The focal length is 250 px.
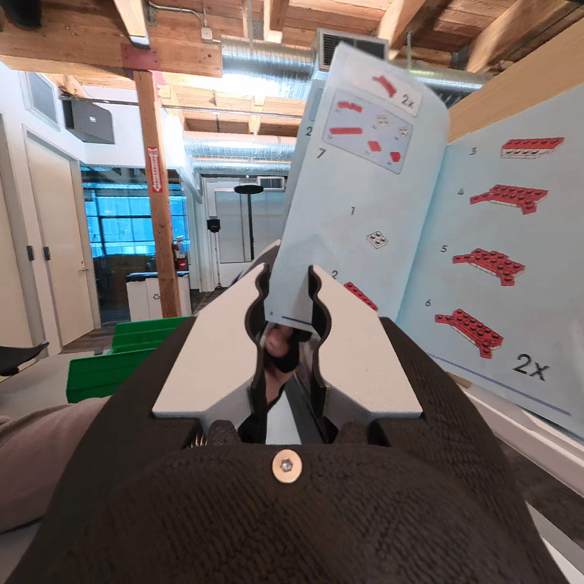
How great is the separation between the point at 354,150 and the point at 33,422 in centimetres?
38.8

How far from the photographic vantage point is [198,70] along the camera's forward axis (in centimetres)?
261.4

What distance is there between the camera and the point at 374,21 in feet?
8.903

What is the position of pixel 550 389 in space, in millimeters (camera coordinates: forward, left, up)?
(108, -108, -41)

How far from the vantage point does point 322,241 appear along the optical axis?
15.3 centimetres

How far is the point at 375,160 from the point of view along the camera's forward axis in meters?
0.157

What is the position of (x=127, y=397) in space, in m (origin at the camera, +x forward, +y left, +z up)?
(0.067, 0.043, -0.028)

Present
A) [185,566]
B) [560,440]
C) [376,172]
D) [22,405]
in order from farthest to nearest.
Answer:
[22,405] > [376,172] > [560,440] > [185,566]

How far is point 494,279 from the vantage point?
0.468ft

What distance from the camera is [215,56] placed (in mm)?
2628

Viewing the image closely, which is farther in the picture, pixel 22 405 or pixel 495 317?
pixel 22 405

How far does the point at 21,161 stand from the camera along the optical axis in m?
2.557

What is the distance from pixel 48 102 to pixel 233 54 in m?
2.545

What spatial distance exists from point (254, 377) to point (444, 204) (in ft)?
0.637

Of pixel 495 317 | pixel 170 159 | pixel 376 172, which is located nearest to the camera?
pixel 495 317

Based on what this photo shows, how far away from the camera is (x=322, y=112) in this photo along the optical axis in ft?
0.479

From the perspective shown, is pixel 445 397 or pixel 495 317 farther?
pixel 495 317

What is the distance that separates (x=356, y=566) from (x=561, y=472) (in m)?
0.116

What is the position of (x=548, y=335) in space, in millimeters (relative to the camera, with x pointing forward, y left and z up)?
(114, -113, -19)

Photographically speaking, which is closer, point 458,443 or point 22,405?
point 458,443

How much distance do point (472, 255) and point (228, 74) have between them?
113.77 inches

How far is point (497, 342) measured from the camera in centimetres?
13.1

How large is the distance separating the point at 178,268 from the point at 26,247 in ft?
4.765
